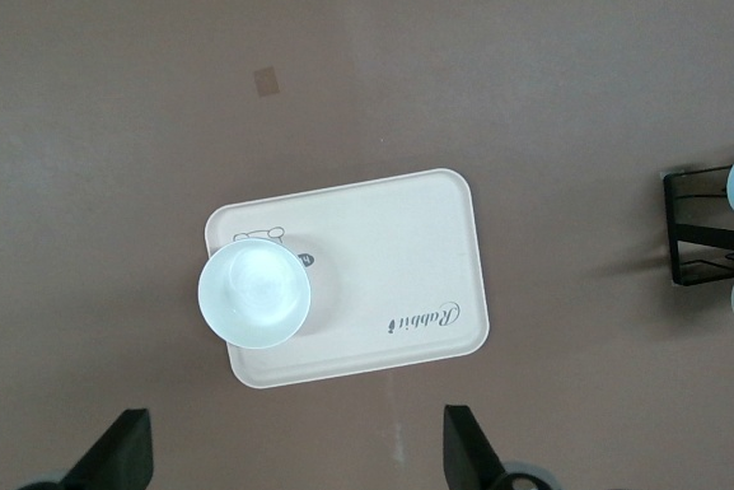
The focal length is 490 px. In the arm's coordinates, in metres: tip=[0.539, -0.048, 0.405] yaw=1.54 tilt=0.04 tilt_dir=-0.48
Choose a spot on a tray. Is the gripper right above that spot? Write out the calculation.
Tray: at (387, 250)
Spot straight below the gripper: (328, 238)
Offset right in the image ≈ 0.067 m
Offset up in the image ≈ -0.014 m
Image right, in the arm's axes = (cos(yaw), sin(yaw)) = (cos(1.54), sin(1.54)) = (0.031, 1.000)
Image up, in the arm's axes = (-sin(yaw), cos(yaw)) = (-1.000, 0.031)
Move = offset right × image right + offset up × image up = 0.067 × (0.031, 1.000) + (-0.014) × (-1.000, 0.031) = (0.016, 0.067) m
Target = tip + move = (0.539, -0.048) + (0.016, 0.067) = (0.555, 0.019) m
Distance to move = √(0.016² + 0.067²) = 0.069 m
Lined up (within 0.02 m)? 0.069 ≥ 0.02, so no
